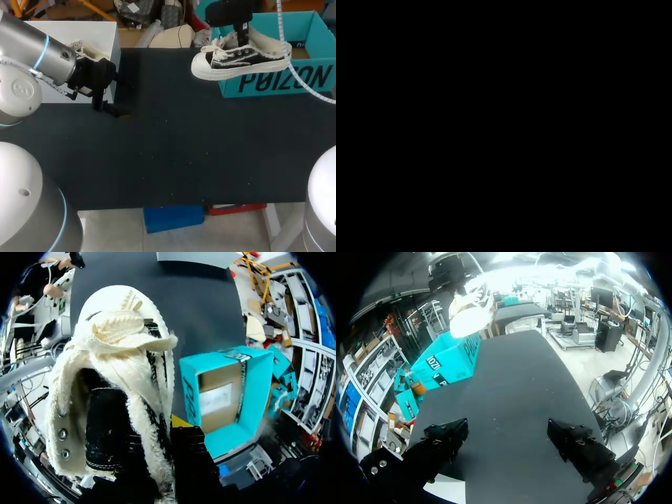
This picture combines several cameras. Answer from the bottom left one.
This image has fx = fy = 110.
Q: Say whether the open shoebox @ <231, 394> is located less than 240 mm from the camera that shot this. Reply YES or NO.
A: NO
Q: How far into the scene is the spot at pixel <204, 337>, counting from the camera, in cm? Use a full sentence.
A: Looking through the camera, the spot at pixel <204, 337> is about 34.8 cm away.
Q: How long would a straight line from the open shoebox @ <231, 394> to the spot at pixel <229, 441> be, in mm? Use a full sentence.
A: Measured point to point, the open shoebox @ <231, 394> and the spot at pixel <229, 441> are 222 mm apart.
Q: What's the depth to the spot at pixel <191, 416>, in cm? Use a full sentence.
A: The estimated depth of the spot at pixel <191, 416> from the camera is 35.2 cm.
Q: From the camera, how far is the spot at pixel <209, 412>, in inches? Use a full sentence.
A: From the viewpoint of this photo, the spot at pixel <209, 412> is 17.5 in away.
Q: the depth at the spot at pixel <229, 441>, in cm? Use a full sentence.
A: From the viewpoint of this photo, the spot at pixel <229, 441> is 39.1 cm away.
